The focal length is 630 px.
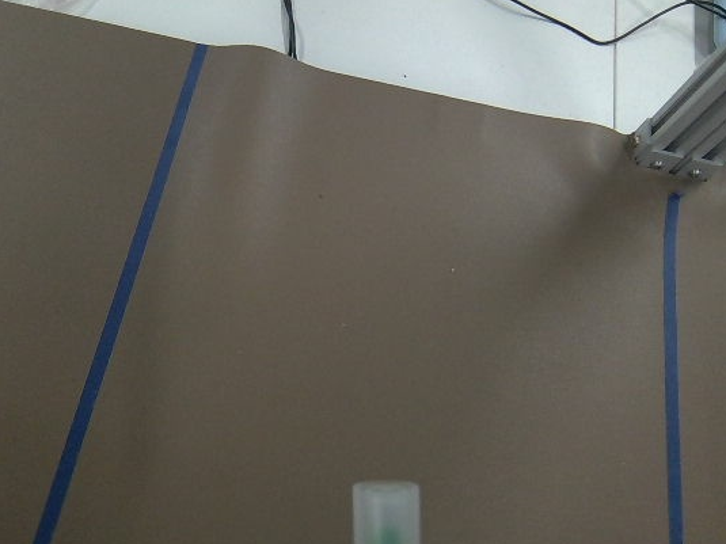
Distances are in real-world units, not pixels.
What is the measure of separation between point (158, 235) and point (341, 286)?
0.137m

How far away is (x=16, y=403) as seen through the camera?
395 mm

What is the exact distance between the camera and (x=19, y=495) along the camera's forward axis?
1.231ft

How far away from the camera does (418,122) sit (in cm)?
51.8

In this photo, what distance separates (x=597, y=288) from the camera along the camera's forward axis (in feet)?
1.593

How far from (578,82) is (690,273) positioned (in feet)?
0.940

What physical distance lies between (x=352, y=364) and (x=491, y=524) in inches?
5.48

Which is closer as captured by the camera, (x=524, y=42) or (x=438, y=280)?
(x=438, y=280)

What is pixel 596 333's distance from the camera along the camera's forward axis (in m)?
0.471

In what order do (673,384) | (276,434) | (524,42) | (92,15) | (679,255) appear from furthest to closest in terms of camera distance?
(524,42) > (92,15) > (679,255) > (673,384) > (276,434)

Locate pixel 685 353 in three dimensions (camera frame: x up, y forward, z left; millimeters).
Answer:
(-61, 476, -241)

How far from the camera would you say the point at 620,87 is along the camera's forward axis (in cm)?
70.3

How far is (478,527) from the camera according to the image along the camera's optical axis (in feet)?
1.337

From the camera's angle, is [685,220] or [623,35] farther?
[623,35]

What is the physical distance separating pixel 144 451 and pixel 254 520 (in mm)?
83

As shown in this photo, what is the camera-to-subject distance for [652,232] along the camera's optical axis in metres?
0.510

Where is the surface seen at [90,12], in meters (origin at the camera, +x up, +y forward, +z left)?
(0.262, 0.637, 0.276)

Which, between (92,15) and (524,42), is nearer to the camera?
(92,15)

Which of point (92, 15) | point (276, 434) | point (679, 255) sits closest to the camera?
point (276, 434)

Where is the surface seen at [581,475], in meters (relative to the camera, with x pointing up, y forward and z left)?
(-0.139, 0.430, -0.149)

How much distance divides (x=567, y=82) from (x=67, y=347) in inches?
22.32

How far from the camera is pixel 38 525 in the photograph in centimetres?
37.0

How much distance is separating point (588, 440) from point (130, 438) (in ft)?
1.014
